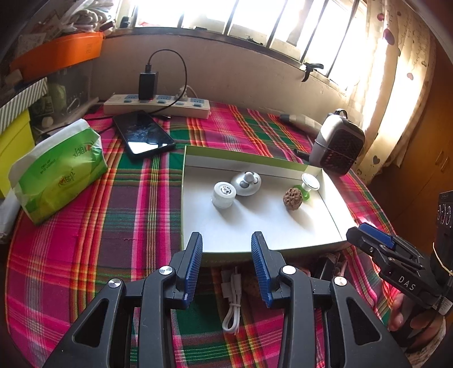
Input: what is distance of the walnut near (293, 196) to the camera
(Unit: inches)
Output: 8.9in
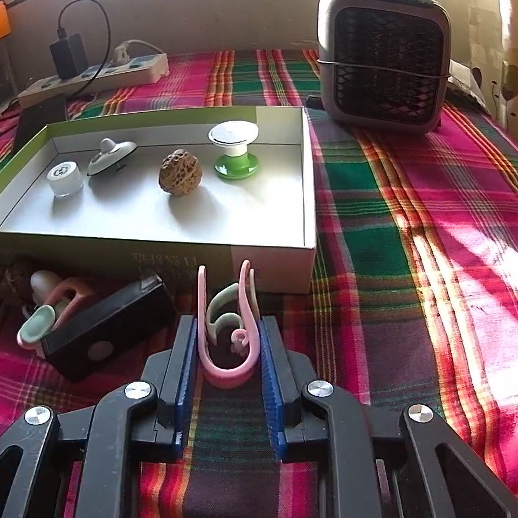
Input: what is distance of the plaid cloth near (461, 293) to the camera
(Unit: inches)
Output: 6.0in
